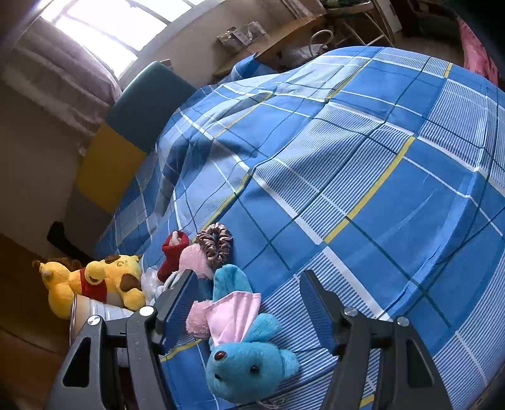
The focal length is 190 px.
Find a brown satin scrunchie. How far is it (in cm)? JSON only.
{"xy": [214, 239], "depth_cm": 25.5}
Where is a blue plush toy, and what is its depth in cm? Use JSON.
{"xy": [246, 370], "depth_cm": 11.7}
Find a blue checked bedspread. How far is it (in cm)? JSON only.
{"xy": [358, 165], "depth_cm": 18.2}
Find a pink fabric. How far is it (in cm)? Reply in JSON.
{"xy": [230, 316], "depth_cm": 17.0}
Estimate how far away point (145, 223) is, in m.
0.57
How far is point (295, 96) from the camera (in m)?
0.30
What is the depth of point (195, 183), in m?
0.40
